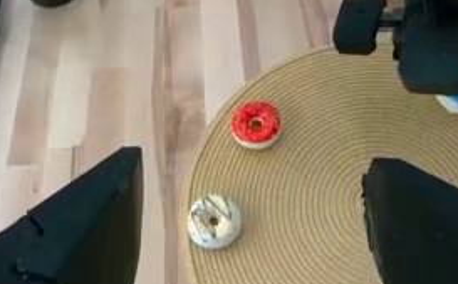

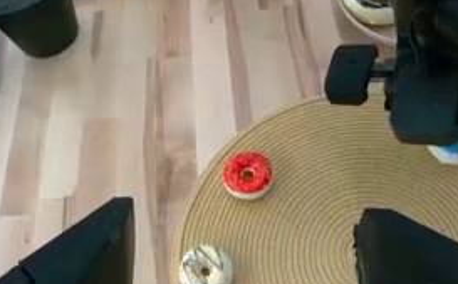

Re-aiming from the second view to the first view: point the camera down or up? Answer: Down.
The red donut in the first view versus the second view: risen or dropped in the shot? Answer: Risen.
